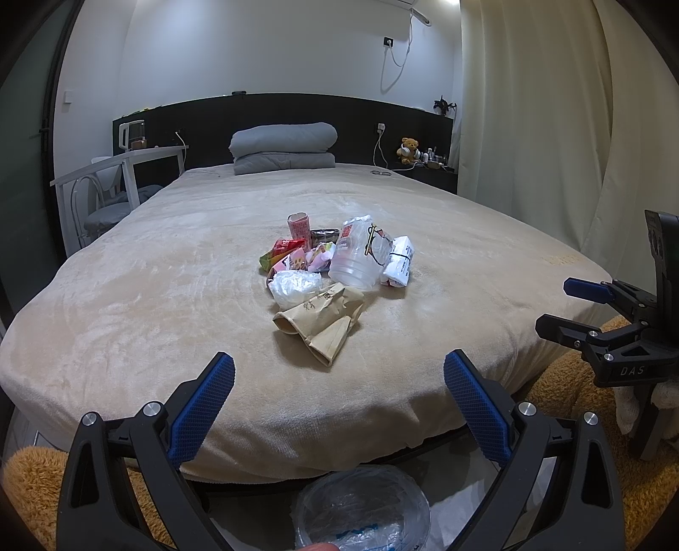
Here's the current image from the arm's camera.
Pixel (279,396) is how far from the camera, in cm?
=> approximately 21.5 cm
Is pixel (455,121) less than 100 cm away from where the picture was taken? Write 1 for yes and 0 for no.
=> 0
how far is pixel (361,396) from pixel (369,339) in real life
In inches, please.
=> approximately 2.7 in
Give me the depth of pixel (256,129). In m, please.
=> approximately 1.404 m
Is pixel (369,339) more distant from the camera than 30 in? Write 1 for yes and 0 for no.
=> 0
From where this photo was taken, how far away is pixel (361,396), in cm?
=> approximately 23.1 cm
